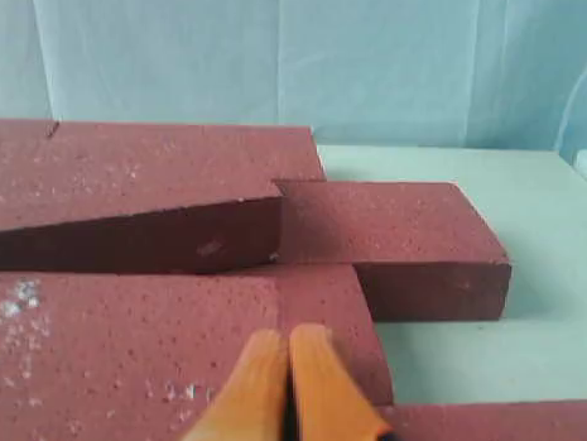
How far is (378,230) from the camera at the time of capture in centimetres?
44.9

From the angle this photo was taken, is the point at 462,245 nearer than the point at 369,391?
No

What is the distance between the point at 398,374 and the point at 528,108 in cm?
42.5

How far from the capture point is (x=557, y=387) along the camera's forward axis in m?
0.396

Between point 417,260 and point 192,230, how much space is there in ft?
0.501

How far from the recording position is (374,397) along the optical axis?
0.312 m

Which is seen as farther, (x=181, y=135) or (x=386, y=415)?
(x=181, y=135)

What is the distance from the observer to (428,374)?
0.399 metres

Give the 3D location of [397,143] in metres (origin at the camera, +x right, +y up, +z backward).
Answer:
(0.120, 0.089, -0.717)

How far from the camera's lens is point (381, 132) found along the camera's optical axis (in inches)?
27.94

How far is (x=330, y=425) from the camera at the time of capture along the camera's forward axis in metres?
0.083

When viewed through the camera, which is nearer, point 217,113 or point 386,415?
point 386,415

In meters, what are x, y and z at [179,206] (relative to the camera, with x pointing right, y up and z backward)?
(-0.066, 0.008, -0.361)

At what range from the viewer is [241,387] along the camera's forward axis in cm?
9.3

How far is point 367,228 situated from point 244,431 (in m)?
0.376

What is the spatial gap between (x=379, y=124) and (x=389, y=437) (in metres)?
0.644

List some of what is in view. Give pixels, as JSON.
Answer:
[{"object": "white-flecked brick", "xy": [83, 375]}]

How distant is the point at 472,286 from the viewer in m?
0.431
